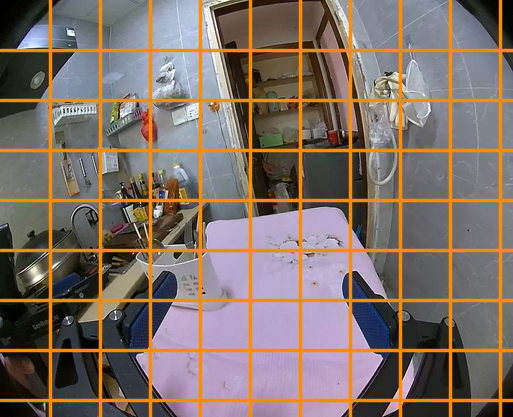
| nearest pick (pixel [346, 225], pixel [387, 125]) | Pixel [346, 225] |
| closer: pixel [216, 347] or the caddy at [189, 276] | Pixel [216, 347] |
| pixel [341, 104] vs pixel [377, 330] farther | Pixel [341, 104] |
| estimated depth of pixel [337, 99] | 159.4cm |
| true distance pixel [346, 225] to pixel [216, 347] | 48.4cm |
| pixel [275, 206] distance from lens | 199.8cm |
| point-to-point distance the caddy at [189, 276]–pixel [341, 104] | 191.8cm |
